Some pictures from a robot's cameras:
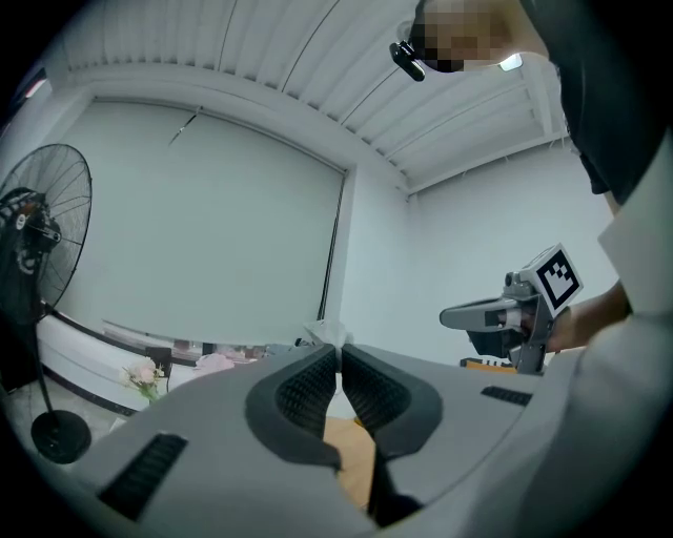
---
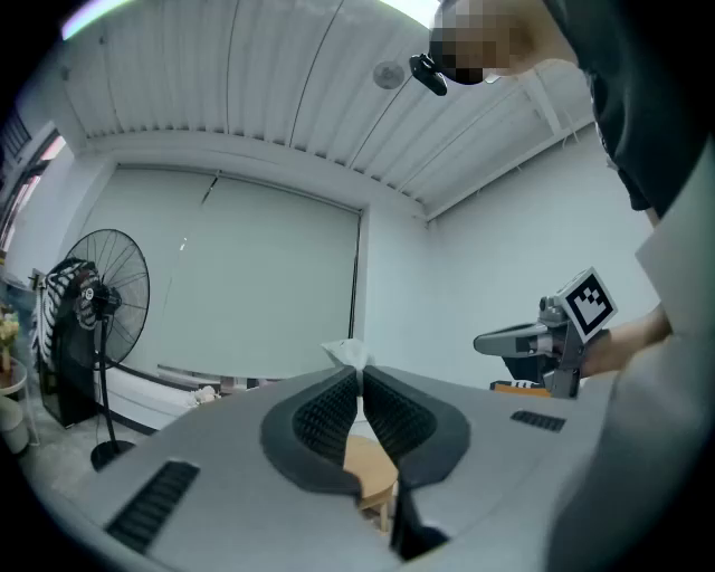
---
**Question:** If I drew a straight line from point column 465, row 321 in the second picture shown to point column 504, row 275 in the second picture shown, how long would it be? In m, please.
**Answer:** 0.59

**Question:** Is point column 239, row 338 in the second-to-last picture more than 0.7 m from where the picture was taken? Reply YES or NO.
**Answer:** YES

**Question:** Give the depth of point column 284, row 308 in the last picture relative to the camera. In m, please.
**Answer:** 1.38

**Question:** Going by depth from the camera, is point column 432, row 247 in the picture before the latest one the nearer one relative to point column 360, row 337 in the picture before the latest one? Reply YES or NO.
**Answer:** NO

